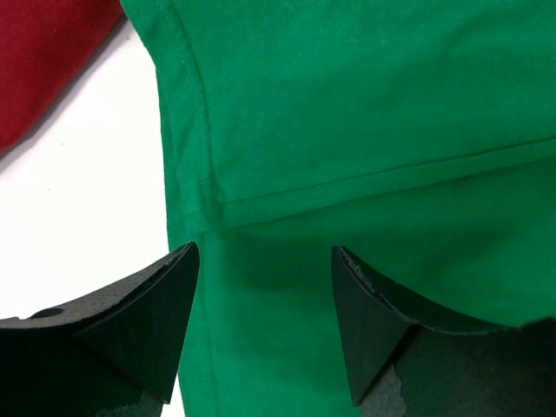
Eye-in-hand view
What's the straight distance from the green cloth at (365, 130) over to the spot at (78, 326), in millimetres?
133
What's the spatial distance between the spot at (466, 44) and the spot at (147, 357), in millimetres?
161
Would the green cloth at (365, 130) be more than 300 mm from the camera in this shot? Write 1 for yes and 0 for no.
0
